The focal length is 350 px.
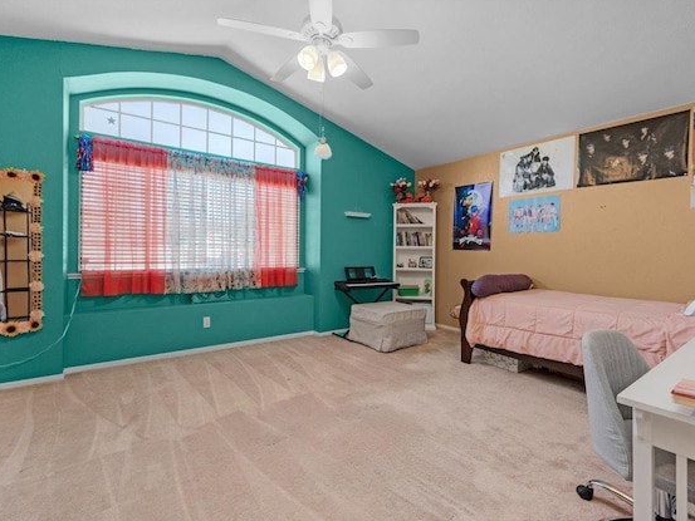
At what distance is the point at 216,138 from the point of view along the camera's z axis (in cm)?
422

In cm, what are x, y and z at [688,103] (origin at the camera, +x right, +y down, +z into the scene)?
(297, -137, 296)

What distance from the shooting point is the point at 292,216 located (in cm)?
472

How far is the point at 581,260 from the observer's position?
3.69 meters

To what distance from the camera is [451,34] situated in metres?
2.80

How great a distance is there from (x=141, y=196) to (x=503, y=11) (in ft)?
12.0

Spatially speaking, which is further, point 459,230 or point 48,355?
point 459,230

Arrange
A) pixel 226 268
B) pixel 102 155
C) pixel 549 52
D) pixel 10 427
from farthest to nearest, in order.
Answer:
1. pixel 226 268
2. pixel 102 155
3. pixel 549 52
4. pixel 10 427

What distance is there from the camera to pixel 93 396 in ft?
9.05

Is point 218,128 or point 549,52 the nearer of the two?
point 549,52

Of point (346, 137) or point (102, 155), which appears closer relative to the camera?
point (102, 155)

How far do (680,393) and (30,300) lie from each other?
4.11 metres

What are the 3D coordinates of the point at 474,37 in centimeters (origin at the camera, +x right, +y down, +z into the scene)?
(103, -181, 277)

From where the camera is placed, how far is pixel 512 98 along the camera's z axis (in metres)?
3.40

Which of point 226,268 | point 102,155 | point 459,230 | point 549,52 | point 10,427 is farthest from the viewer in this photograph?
point 459,230

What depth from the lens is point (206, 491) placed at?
5.47ft

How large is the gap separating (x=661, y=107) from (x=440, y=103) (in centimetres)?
198

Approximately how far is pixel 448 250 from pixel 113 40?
4486 mm

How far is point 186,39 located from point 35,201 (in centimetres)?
198

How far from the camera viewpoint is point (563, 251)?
3.84 meters

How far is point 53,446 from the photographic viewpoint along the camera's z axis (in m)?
2.06

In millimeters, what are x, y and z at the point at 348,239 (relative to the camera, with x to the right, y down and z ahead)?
(22, -303, 4917)

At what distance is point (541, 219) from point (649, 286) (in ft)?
4.04
